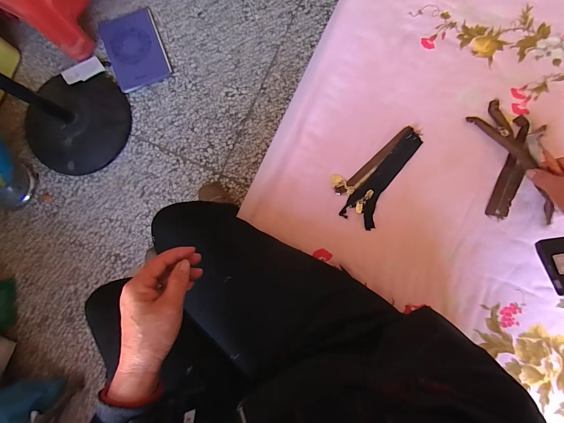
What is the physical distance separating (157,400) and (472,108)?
60.4 cm

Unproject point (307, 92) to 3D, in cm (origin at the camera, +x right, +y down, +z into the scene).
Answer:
(4.7, -21.2, 54.1)

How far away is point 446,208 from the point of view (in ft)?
1.595

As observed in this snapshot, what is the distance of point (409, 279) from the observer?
48.6cm

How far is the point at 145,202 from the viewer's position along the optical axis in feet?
3.268

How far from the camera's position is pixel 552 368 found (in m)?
0.442

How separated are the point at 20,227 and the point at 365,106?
116.0 cm

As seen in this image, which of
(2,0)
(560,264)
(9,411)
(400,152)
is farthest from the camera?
(2,0)

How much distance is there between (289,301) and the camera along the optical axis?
418 millimetres

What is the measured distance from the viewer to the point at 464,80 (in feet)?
1.652

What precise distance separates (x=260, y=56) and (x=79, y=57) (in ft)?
2.050

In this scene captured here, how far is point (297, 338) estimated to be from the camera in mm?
371

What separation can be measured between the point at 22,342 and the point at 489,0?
57.83 inches

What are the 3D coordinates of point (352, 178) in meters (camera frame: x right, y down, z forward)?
(0.123, -0.056, 0.520)

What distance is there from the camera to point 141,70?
1036 mm

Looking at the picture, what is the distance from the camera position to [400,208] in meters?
0.500

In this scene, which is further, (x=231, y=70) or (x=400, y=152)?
(x=231, y=70)

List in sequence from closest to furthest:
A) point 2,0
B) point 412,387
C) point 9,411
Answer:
1. point 412,387
2. point 9,411
3. point 2,0

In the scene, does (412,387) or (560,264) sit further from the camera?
(560,264)

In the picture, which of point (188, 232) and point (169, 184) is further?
point (169, 184)

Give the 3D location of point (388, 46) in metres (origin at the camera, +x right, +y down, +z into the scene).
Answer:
(0.185, -0.283, 0.521)

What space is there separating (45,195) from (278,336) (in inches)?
40.84

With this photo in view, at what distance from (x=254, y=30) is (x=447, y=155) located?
82.8cm
